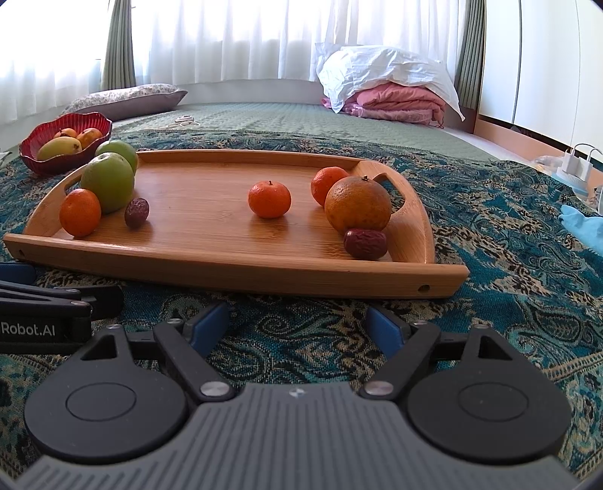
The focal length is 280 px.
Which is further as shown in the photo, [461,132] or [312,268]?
[461,132]

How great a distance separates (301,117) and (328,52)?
0.72m

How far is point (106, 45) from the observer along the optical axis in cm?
108.4

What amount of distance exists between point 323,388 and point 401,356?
1.03 inches

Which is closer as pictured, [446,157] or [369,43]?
[446,157]

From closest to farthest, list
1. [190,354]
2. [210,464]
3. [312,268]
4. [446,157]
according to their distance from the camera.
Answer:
[210,464], [190,354], [312,268], [446,157]

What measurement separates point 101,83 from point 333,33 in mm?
1423

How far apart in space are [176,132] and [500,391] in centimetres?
71.8

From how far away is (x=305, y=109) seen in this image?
1257 mm

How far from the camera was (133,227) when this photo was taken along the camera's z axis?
20.7cm

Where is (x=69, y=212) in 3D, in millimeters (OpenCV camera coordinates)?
(-185, -22, 172)

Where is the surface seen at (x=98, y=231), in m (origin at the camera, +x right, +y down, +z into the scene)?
(-0.175, -0.008, 0.202)

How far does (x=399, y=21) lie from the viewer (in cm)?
124.5

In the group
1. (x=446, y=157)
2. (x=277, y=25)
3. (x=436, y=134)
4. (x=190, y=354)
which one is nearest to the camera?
(x=190, y=354)

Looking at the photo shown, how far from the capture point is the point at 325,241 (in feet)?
0.70

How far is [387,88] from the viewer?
1156mm

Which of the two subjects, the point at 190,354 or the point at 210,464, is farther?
the point at 190,354

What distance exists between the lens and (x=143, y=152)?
35.9 centimetres

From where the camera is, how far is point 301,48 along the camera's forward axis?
136.2 cm

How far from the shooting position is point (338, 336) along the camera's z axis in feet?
0.48

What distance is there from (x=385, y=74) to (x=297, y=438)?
1.45 m

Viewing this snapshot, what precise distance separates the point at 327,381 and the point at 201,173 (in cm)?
29.0

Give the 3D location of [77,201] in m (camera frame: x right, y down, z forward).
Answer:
(-0.179, -0.032, 0.175)
